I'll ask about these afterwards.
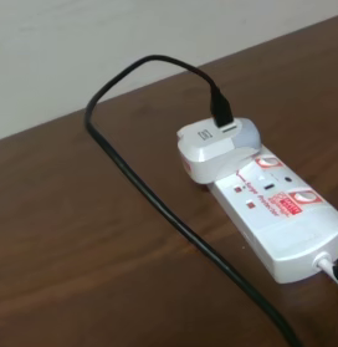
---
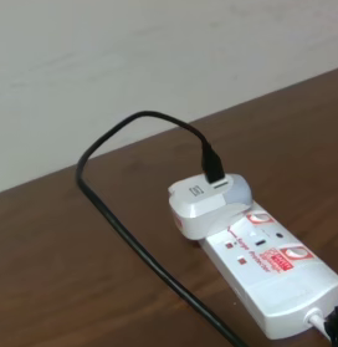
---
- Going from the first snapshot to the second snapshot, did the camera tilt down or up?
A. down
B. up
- B.
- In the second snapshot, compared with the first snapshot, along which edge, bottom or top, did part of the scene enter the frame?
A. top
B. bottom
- A.
